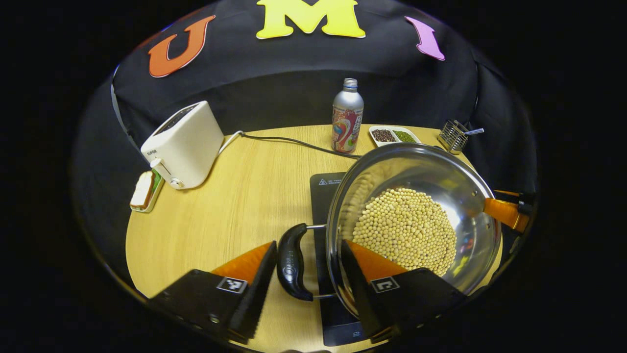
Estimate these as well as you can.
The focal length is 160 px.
Prompt: Out of the white toaster at [183, 144] and the point at [338, 197], which one is the farther away?
Response: The white toaster at [183, 144]

Prompt: So how far away from us is the drink bottle at [347, 116] in this picture? (Unit: metres) No need to be exact.
Response: 0.28 m

Prompt: Between the point at [242, 149] and the point at [356, 272], which is at greater depth?
Response: The point at [242, 149]

